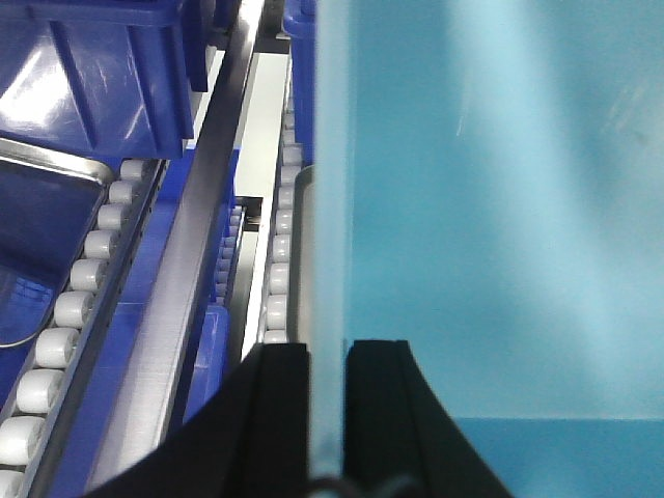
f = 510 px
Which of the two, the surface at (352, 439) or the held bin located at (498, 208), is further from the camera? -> The held bin located at (498, 208)
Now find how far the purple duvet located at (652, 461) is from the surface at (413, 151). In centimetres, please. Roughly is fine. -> Purple duvet not found
